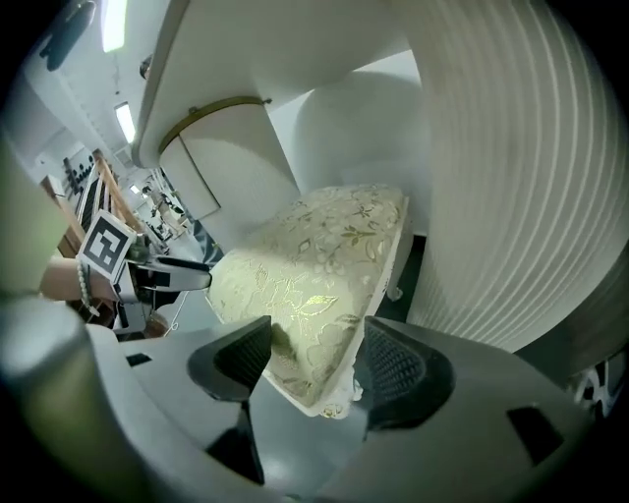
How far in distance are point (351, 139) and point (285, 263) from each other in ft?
1.928

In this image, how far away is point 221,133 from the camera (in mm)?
272

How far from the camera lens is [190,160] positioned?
0.889ft

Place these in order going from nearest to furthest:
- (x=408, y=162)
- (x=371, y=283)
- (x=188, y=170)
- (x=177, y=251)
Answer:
1. (x=371, y=283)
2. (x=188, y=170)
3. (x=408, y=162)
4. (x=177, y=251)

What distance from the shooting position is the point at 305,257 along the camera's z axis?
0.133 m

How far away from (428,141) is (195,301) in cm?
153.1

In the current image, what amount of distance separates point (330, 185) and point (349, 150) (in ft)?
0.643

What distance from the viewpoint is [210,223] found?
1.322 feet

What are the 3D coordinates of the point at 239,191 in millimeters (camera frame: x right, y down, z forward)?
(-201, -153, 362)

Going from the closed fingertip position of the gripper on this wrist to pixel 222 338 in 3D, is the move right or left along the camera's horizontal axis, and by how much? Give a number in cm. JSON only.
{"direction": "left", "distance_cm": 3.3}

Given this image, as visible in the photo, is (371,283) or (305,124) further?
(305,124)

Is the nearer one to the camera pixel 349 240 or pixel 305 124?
pixel 349 240

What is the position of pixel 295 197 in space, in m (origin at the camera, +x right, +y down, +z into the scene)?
(-0.065, -0.175, 0.506)

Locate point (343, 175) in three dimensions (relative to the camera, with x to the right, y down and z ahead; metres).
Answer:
(0.134, -0.325, 0.621)

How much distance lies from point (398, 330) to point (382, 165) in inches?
23.56

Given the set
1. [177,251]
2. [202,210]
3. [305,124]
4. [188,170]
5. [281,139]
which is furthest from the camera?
[177,251]

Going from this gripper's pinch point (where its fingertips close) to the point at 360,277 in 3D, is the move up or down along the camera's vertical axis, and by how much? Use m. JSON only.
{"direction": "up", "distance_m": 0.029}

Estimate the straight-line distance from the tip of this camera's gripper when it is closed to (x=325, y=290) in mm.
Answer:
26

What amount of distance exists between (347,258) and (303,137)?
0.702 metres

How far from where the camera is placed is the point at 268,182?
40.6cm

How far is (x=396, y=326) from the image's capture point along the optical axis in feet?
0.221

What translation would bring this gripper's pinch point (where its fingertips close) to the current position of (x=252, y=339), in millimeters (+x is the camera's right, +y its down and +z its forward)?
(-25, -5, -39)

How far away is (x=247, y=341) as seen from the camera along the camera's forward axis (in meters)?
0.063

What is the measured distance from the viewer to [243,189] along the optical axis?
14.40 inches

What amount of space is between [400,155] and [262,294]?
591 mm

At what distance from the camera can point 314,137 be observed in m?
0.563

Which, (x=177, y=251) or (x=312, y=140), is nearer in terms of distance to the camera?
(x=312, y=140)
